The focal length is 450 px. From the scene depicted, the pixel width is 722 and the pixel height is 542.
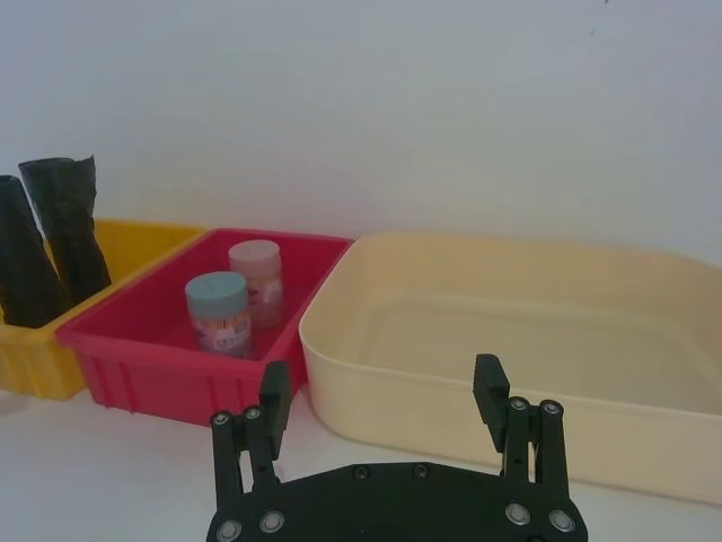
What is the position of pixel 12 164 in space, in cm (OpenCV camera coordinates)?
(-49.8, -15.2, 62.4)

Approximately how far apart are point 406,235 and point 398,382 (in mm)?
244

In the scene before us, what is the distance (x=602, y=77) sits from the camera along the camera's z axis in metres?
0.410

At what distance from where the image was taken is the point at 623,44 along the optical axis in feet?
1.301

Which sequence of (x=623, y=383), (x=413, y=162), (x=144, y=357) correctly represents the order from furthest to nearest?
(x=413, y=162), (x=623, y=383), (x=144, y=357)

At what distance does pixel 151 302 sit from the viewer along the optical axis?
41.3cm

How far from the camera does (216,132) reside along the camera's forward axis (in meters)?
0.542

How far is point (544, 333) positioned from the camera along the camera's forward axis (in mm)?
449

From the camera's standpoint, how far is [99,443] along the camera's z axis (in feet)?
1.067

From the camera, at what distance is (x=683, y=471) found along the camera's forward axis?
0.883 ft

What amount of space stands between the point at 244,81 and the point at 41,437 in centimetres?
39.7

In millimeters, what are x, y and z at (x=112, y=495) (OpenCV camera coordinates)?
(-167, 149, 292)

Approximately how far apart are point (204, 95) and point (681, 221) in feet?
1.778

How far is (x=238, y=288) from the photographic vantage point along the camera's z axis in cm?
36.0

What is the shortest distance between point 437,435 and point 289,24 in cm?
42.4

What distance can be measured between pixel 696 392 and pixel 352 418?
0.986ft

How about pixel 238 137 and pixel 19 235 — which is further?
pixel 238 137

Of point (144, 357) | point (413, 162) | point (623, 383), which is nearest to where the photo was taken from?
point (144, 357)

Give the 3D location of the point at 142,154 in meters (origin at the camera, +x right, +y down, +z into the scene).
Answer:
(-0.290, -0.154, 0.579)

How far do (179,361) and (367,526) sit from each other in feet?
0.788

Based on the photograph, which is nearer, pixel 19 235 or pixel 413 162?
pixel 19 235

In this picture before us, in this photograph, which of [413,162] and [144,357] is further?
[413,162]

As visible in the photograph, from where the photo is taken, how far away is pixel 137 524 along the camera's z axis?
0.900ft
